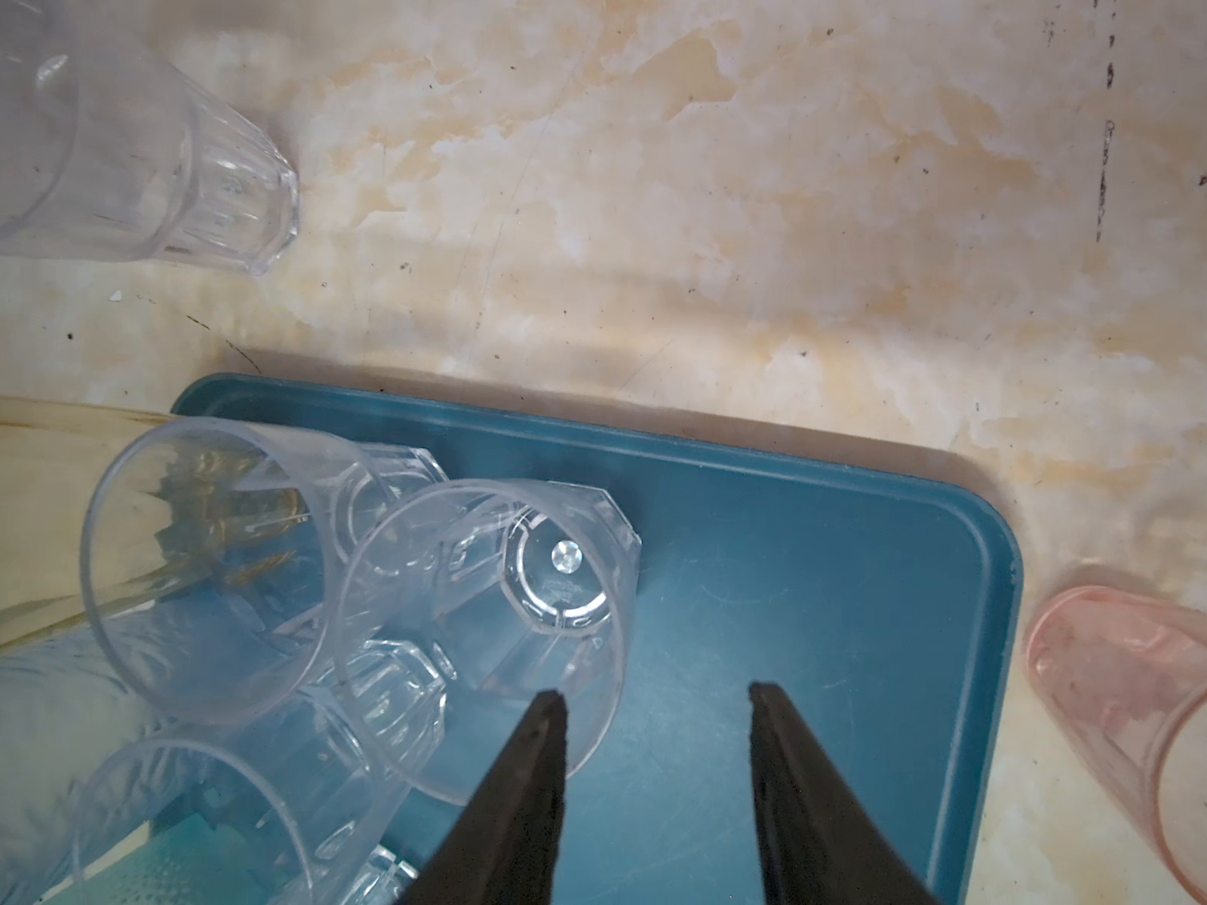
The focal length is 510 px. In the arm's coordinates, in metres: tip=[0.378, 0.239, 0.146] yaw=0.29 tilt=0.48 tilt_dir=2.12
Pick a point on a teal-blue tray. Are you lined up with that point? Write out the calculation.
Teal-blue tray: pixel (826, 564)
Spot straight below the gripper: (692, 572)
Offset right in the picture ~ 0.057 m
Offset up in the picture ~ 0.005 m
Picture right, in the arm's axes = (cos(yaw), sin(yaw)) = (cos(0.29), sin(0.29)) = (0.958, 0.286)
Picture up, in the arm's axes = (-sin(yaw), cos(yaw)) = (-0.286, 0.958)
Move = offset right * picture right + offset up * picture up = 0.057 * (0.958, 0.286) + 0.005 * (-0.286, 0.958) = (0.053, 0.021) m
Goal = tip + move = (0.378, 0.239) + (0.053, 0.021) = (0.431, 0.260) m
Distance to move = sqrt(0.053**2 + 0.021**2) = 0.057 m
Lined up (within 0.02 m)? 0.057 >= 0.02, so no
